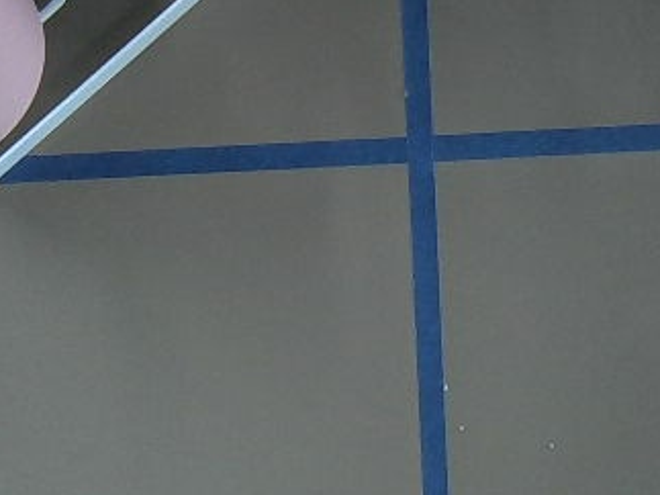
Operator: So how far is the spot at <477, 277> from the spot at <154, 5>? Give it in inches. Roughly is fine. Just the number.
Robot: 6
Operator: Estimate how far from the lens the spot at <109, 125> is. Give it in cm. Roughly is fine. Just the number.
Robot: 36
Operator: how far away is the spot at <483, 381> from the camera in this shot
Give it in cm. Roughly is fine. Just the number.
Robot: 36
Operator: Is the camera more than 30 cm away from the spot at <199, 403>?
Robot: Yep.
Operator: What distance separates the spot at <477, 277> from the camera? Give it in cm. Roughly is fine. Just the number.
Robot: 36
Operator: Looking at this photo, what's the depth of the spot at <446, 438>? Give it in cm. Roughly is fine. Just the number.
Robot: 36
